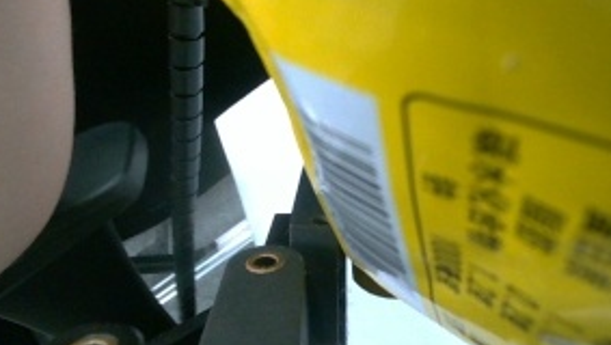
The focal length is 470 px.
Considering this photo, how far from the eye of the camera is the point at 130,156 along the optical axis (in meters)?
0.294

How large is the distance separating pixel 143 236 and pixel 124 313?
4.050 ft

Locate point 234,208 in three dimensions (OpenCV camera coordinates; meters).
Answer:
(-0.201, 0.103, 1.394)

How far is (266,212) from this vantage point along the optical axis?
32.2cm

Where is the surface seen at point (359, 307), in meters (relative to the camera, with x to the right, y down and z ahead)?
(0.028, 0.069, 0.238)

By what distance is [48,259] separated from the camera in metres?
0.290

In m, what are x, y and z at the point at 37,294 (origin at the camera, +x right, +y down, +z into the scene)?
(-0.163, 0.075, 0.308)

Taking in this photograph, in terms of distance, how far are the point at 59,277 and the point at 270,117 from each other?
0.600 feet

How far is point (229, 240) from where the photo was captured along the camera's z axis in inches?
52.06

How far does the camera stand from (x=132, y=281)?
34.6 centimetres

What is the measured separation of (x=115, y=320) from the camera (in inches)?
13.65

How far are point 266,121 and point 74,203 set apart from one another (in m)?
0.158

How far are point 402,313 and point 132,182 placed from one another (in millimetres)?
171

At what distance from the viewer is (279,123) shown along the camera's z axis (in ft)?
1.230

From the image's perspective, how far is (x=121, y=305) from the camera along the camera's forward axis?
1.133 ft

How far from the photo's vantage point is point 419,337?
21.0 centimetres
